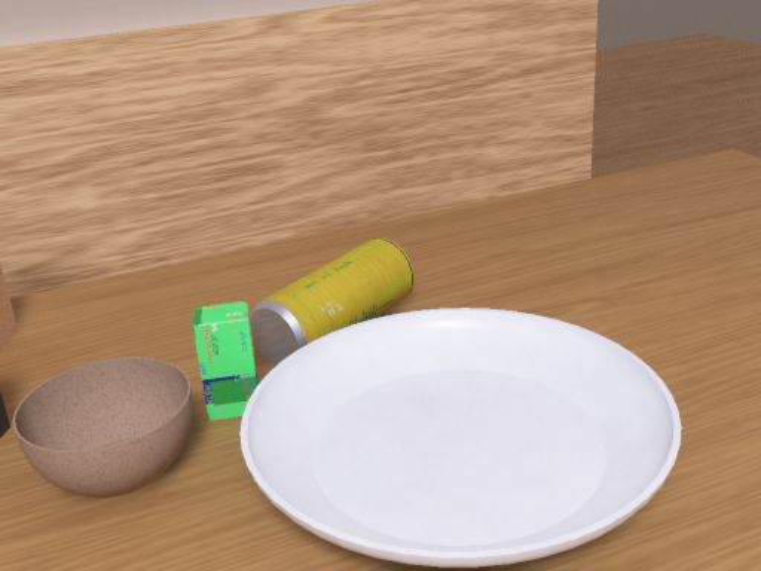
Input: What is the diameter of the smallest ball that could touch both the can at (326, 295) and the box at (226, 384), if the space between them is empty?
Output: 0.028 meters
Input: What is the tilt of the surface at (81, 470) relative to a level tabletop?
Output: 81°
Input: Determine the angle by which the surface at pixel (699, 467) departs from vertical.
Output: 90°
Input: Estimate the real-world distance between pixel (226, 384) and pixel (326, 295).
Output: 0.100 meters
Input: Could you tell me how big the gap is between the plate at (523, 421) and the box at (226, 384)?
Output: 0.010 meters
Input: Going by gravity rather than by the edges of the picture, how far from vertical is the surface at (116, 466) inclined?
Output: 9°
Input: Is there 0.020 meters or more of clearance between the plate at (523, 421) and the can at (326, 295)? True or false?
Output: False
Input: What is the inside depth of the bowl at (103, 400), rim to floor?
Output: 0.046 meters
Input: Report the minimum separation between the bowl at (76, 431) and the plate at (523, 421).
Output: 0.030 meters
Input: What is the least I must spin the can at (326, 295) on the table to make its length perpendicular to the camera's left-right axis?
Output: 39°
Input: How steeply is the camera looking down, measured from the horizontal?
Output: 25°
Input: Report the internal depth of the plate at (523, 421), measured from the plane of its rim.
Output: 0.027 meters
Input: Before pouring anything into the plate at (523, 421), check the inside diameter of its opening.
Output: 0.238 meters
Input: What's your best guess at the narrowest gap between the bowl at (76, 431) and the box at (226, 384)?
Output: 0.016 meters
